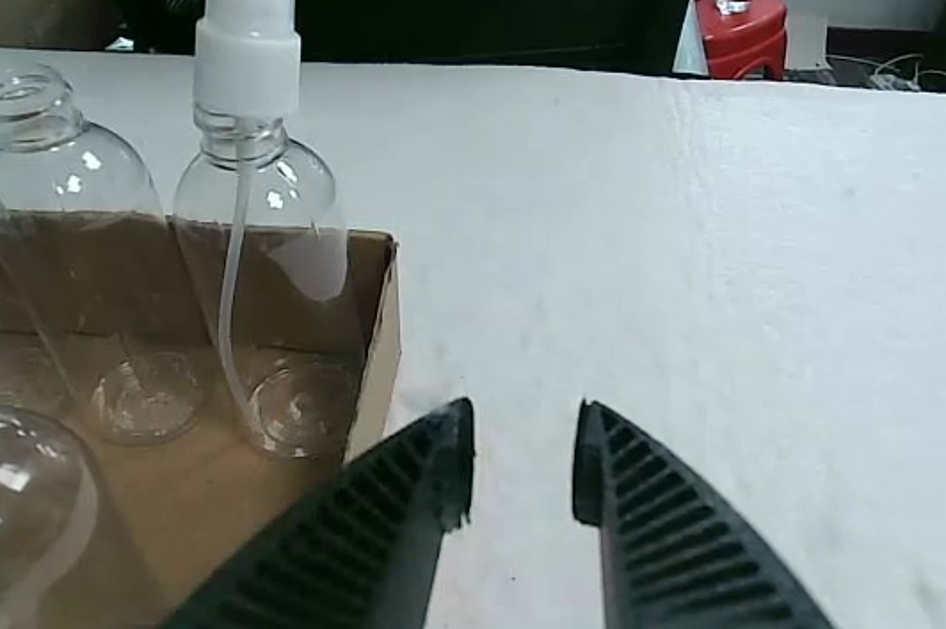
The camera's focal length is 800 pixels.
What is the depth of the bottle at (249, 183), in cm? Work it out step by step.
True span ≈ 4.4 cm
Opposite edges: (177, 195), (330, 170)
Span in pixels = √((330 - 177)² + (195 - 170)²) = 155 px
Distance from the camera = focal length · true span / span in pixels = 800 · 4.4 / 155 = 22.7 cm
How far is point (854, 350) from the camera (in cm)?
36.2
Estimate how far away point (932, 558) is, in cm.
28.4
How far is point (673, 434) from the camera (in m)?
0.314
